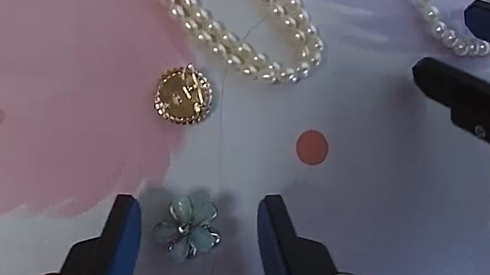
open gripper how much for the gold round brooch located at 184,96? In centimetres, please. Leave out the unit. 2.1
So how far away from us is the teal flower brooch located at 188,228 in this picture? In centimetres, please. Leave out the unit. 13.6
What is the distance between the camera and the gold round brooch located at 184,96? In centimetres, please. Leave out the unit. 14.2
